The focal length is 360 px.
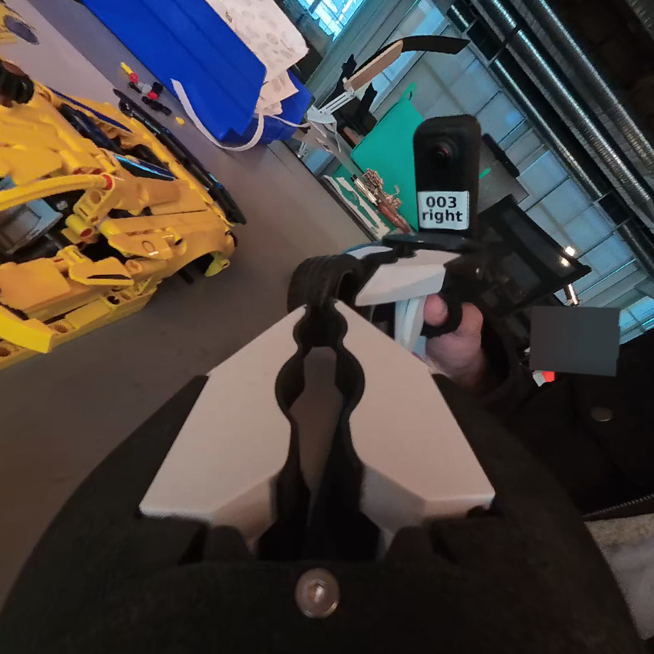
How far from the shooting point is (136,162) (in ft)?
0.580

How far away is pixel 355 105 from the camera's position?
4.265 metres

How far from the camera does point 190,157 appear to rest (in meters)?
0.242

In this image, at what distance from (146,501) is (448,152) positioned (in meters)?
0.275

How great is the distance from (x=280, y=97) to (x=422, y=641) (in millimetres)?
626

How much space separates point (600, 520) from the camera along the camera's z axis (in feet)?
0.861

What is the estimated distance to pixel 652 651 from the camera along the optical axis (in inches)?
7.70

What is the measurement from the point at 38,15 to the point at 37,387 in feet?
1.261

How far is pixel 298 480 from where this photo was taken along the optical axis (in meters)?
0.199

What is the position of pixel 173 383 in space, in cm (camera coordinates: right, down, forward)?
(-7.9, 2.9, 18.8)

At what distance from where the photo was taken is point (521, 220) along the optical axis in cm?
127.4

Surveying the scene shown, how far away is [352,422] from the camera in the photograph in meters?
0.081

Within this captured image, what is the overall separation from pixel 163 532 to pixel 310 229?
481 mm

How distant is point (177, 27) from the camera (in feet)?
1.370

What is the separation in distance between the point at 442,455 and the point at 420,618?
3.1 cm

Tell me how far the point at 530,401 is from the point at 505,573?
0.339m

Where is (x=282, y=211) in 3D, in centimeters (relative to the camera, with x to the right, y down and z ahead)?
(-5.7, -14.8, 47.2)

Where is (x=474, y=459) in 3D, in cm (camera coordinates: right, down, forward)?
(3.0, 2.6, 7.2)
